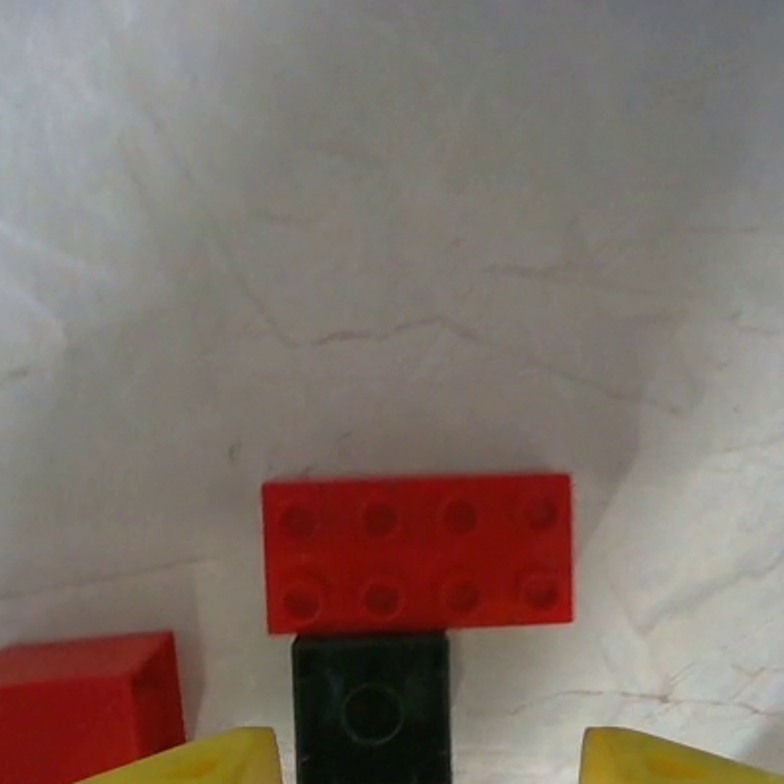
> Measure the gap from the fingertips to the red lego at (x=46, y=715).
around 3.5 in
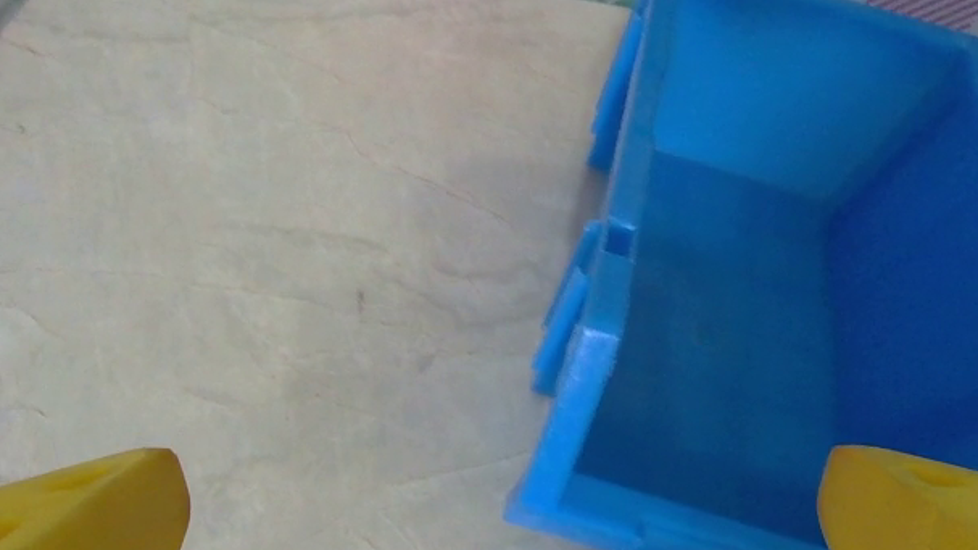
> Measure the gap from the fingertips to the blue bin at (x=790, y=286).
around 10.9 in
